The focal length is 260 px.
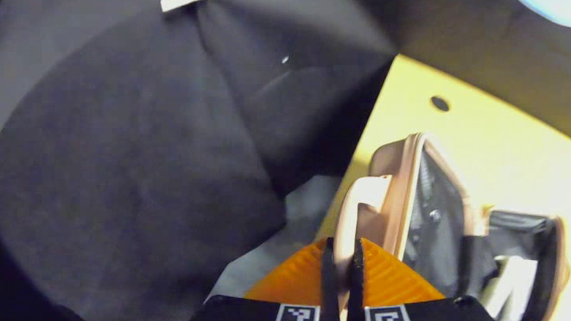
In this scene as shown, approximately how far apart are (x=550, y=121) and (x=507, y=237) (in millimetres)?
461

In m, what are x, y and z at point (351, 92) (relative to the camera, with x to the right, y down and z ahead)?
(0.190, -0.229, 0.713)

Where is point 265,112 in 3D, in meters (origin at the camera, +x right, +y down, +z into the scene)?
(-0.054, -0.134, 0.639)

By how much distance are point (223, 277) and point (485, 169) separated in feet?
3.35

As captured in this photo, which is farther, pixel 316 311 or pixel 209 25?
pixel 209 25

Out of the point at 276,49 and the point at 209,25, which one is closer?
the point at 209,25

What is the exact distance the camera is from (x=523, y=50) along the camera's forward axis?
305mm

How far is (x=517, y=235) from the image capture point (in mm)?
315

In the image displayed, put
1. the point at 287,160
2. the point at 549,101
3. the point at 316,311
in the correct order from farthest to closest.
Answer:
the point at 287,160, the point at 549,101, the point at 316,311

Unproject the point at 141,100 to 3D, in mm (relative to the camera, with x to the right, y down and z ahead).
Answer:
(-256, -103, 382)

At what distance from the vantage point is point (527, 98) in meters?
0.42

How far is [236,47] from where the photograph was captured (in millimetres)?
444

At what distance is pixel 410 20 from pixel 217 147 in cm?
52.1

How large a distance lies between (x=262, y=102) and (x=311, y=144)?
30.2cm

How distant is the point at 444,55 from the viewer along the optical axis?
47.1cm

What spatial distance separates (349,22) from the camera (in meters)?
0.48

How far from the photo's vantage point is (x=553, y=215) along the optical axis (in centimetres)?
26.7

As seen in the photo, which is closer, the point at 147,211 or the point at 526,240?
the point at 526,240

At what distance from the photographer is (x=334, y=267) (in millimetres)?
113

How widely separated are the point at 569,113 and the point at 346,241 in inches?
29.73

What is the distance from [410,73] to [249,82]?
39.2 centimetres

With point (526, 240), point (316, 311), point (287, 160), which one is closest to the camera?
point (316, 311)

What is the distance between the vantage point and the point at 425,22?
40.4 cm
